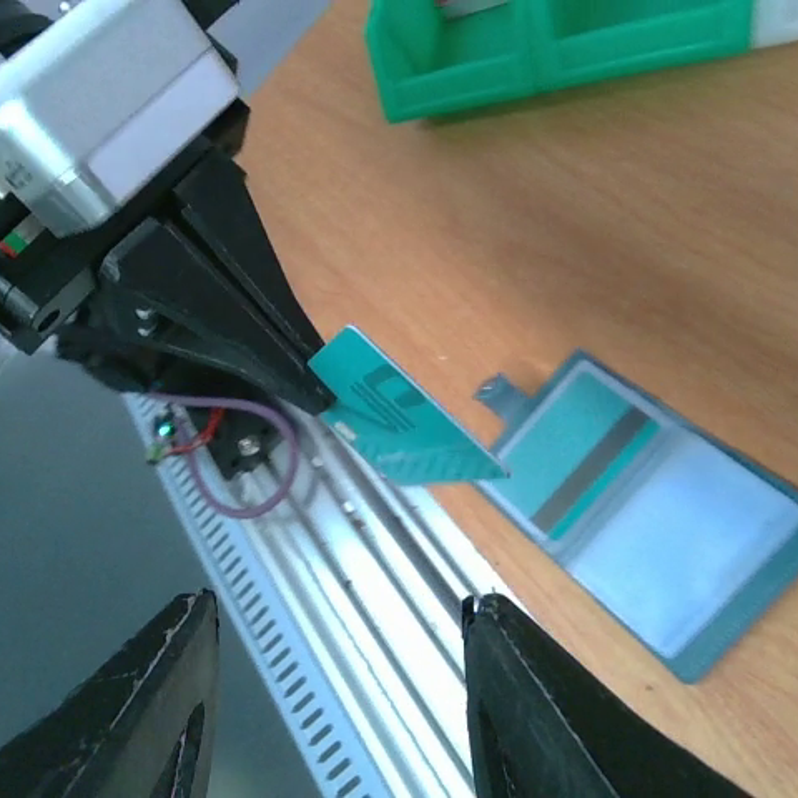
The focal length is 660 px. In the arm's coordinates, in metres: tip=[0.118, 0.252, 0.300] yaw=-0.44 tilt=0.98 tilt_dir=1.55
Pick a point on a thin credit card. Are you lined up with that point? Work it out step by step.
Thin credit card: pixel (383, 414)
Where the gripper would land if lowered vertically: (643, 663)
Gap right in the picture ≈ -0.025 m
Gap up in the picture ≈ 0.061 m
Picture right, in the arm's axes = (cos(yaw), sin(yaw)) = (cos(-0.44), sin(-0.44)) = (0.905, -0.426)
Picture up, in the arm's axes = (-sin(yaw), cos(yaw)) = (0.426, 0.905)
Move = gap right × picture right + gap up × picture up = -0.025 × (0.905, -0.426) + 0.061 × (0.426, 0.905) = (0.003, 0.066) m
Goal = tip + move = (0.118, 0.252) + (0.003, 0.066) = (0.121, 0.318) m
Distance to move = √(0.003² + 0.066²) = 0.066 m
Lined up (within 0.02 m)? 0.066 ≥ 0.02, so no
